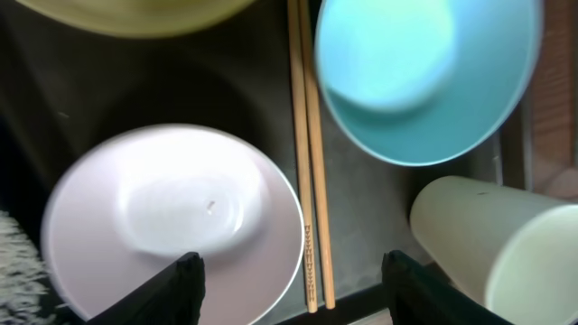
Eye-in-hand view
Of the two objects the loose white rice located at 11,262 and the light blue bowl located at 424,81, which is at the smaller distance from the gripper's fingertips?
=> The light blue bowl.
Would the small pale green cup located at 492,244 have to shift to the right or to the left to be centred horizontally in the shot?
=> Left.
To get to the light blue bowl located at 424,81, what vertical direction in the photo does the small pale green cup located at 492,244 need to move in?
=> Up.
